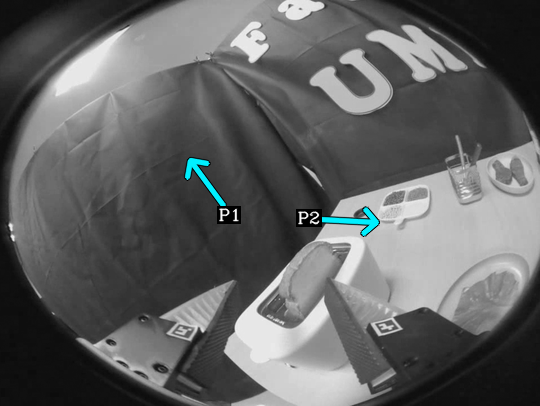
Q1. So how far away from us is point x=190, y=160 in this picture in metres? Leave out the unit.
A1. 0.707

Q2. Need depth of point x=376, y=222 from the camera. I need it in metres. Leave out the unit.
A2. 0.502

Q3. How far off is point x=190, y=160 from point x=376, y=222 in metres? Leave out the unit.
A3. 0.743

